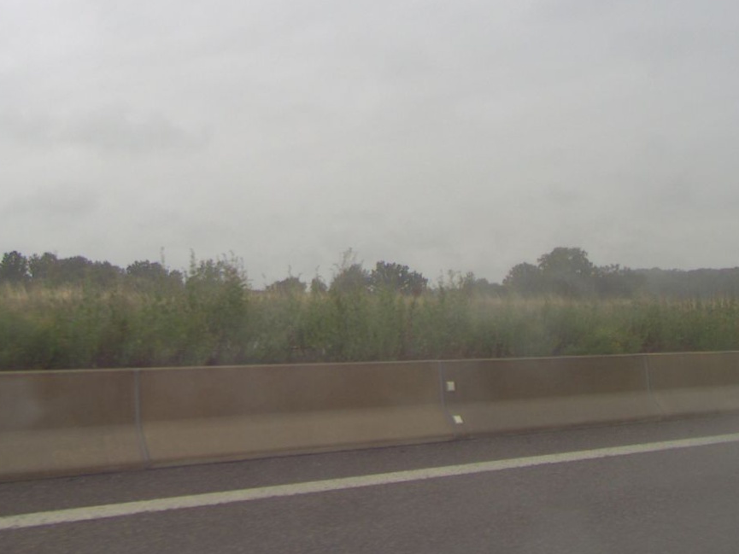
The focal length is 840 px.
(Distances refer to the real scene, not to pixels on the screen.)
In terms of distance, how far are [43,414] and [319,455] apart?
2545 millimetres

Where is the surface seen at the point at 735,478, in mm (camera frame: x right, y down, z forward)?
(2962, 1601, 7469)

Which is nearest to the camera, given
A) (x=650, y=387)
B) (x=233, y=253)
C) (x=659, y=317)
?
(x=233, y=253)

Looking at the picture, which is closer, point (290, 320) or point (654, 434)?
point (290, 320)

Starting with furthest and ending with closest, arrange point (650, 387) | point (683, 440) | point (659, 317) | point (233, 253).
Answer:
point (659, 317)
point (650, 387)
point (683, 440)
point (233, 253)

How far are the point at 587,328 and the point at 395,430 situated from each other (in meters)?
3.87

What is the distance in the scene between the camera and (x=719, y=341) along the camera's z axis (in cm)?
1320

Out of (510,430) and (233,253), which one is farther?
(510,430)

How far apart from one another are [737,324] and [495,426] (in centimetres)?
608

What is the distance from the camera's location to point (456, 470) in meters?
7.22

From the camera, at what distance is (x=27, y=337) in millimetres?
6929

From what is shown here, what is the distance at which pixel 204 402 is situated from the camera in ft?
24.2

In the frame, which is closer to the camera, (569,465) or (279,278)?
(569,465)

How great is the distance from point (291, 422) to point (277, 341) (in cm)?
124

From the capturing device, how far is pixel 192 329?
8004 mm

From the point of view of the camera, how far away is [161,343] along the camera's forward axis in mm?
7907

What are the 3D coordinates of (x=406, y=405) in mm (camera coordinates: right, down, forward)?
(353, 1290, 8873)

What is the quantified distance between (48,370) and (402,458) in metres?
3.20

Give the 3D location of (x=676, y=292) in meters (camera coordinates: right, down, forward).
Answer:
(4.57, 0.23, 13.63)

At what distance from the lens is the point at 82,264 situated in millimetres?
7410

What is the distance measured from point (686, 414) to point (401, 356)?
436 centimetres

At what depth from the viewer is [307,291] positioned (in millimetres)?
9296

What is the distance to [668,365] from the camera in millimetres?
11741
